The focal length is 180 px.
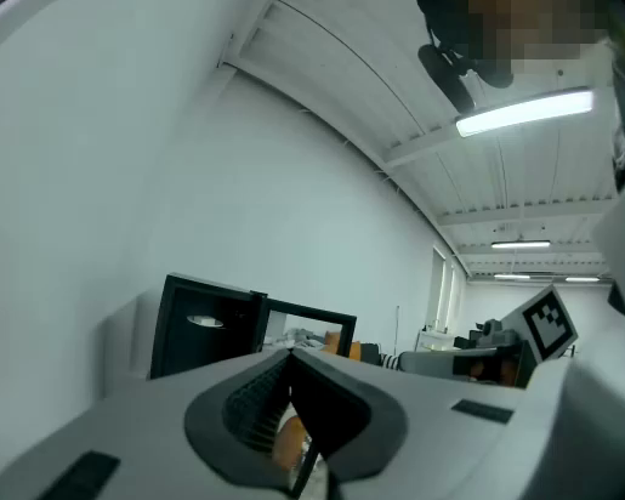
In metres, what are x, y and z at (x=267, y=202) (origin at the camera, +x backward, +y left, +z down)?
(-1.295, 0.323, -0.355)

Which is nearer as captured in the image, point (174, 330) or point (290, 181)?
point (174, 330)

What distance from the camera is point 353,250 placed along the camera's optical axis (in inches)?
70.51

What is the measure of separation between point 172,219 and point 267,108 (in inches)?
48.59

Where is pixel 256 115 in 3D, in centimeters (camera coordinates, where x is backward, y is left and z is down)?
(-129.3, 43.2, -112.0)

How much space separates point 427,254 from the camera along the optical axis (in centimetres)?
293.1

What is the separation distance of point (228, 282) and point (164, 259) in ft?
1.37

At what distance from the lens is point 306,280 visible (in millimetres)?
1435

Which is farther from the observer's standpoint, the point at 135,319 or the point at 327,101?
the point at 327,101

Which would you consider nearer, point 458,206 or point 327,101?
point 327,101

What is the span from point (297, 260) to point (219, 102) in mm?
1409

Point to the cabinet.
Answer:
(206, 328)

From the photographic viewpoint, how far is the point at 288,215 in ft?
4.55

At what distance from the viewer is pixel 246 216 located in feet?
3.92

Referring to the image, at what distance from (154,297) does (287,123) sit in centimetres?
170.2

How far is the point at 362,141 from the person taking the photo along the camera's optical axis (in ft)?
5.88

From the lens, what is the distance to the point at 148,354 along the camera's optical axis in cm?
72.0

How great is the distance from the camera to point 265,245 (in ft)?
4.12
